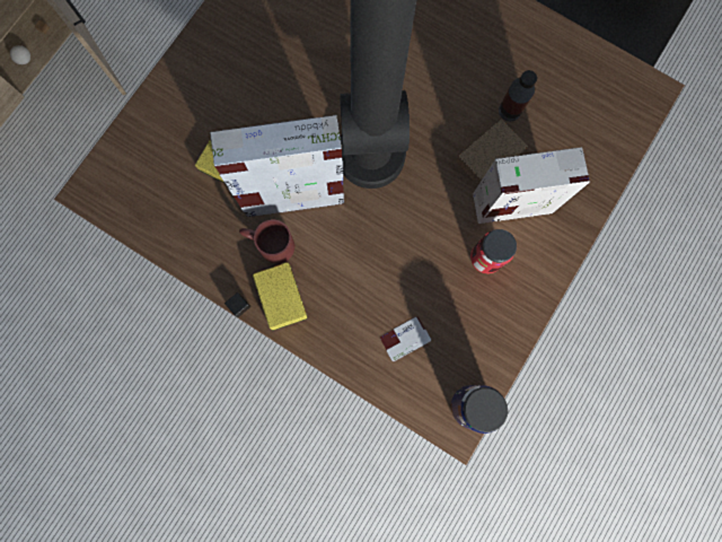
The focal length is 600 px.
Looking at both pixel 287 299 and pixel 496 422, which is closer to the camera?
pixel 496 422

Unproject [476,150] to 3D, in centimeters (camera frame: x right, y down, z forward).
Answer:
(23.0, -23.9, 120.4)

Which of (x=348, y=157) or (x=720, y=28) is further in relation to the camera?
(x=720, y=28)

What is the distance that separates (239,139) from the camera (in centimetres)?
92.6

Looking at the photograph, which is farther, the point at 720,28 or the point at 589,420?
the point at 720,28

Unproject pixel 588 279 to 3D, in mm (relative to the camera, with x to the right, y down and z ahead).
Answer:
(808, 30, 2151)

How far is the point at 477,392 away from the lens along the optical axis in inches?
40.32

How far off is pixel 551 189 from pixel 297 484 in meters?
1.40

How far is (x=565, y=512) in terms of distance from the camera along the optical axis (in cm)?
200.9

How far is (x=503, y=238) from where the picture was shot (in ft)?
3.57

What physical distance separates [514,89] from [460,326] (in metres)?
0.46

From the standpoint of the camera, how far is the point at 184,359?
6.821ft

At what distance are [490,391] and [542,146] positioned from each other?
531mm

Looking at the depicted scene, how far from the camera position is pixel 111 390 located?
80.99 inches

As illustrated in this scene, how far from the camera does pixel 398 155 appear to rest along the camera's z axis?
3.930 ft

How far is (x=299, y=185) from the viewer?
3.502 feet

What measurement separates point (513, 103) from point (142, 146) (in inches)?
29.40

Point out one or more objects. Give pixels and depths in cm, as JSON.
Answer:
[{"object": "bottle", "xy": [518, 96], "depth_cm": 115.1}, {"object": "sponge", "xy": [280, 296], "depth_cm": 114.2}, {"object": "jar", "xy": [480, 408], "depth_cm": 102.0}, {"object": "box", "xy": [529, 184], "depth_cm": 102.1}]
